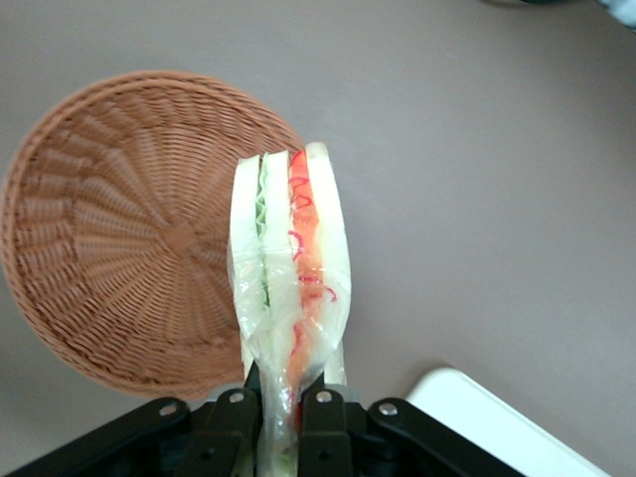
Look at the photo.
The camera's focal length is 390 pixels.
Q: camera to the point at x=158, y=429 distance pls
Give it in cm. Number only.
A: 10.1
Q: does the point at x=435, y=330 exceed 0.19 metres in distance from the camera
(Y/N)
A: Y
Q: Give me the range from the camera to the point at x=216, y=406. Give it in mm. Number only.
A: 113
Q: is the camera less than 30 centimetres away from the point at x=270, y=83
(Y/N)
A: N
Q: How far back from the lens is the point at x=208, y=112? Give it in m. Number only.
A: 0.346
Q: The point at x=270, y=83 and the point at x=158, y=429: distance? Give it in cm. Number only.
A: 34.4
